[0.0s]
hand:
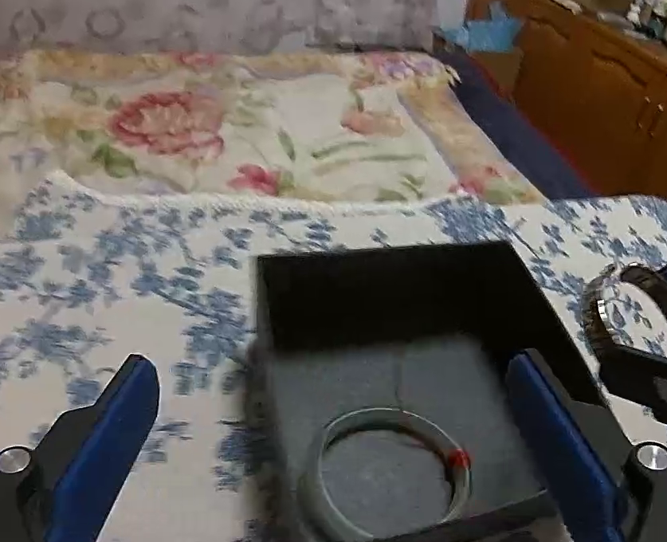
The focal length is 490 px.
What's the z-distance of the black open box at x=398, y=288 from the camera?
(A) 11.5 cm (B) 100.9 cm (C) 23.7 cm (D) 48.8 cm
C

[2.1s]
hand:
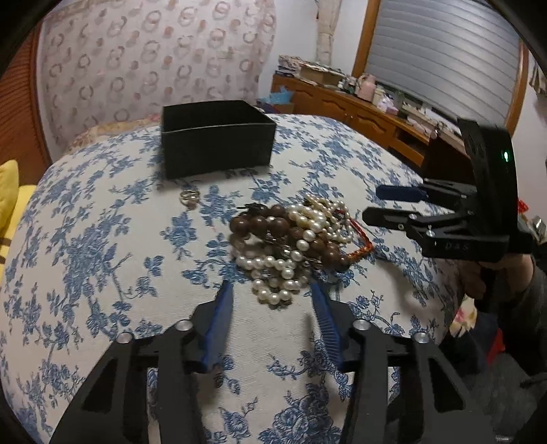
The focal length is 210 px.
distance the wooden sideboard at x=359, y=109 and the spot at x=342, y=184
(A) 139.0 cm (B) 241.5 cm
A

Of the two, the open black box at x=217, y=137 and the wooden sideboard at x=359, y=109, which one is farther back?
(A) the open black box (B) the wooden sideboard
B

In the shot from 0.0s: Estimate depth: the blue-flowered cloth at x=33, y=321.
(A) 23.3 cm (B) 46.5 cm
A

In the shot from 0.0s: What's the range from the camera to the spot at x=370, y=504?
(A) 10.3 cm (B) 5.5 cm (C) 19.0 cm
C

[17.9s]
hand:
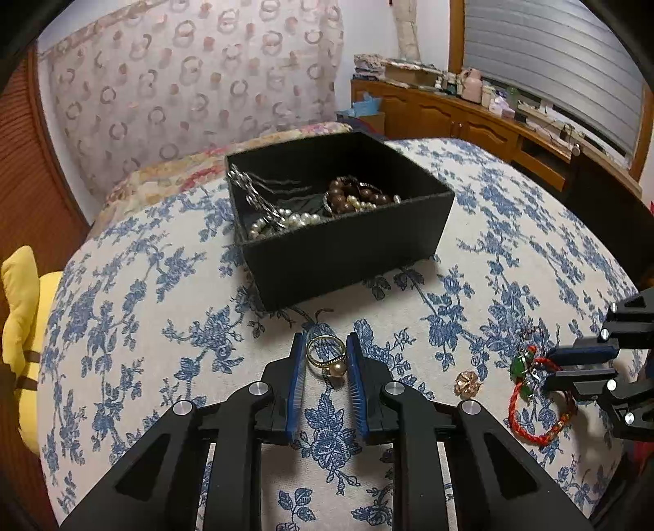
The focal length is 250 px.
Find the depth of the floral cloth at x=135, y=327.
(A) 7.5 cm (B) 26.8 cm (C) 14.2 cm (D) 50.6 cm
C

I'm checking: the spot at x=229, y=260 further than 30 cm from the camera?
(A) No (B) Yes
A

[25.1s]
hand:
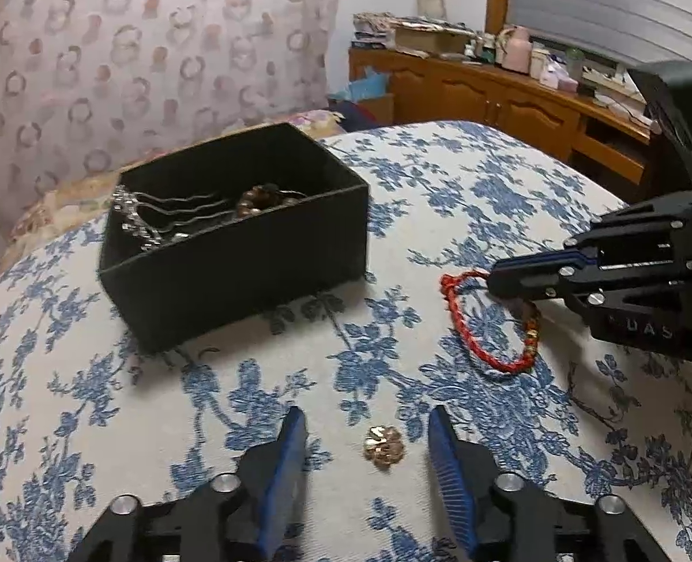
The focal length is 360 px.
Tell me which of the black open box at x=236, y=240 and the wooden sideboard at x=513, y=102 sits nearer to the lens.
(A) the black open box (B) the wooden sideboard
A

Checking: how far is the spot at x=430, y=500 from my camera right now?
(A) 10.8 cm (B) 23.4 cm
A

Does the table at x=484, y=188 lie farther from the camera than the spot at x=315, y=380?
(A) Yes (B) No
A

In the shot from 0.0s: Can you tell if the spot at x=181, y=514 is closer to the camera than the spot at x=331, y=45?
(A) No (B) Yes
B

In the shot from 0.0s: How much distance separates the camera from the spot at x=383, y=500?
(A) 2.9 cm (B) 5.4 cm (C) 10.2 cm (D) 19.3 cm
D

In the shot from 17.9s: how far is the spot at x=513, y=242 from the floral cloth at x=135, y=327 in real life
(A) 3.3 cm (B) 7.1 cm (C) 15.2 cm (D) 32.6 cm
D

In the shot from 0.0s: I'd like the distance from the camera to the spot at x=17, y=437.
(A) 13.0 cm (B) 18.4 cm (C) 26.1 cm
B

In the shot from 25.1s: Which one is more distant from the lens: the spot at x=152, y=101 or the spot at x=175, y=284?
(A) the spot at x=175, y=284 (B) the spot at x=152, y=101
B

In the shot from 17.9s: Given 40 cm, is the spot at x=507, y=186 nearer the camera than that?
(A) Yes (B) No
A

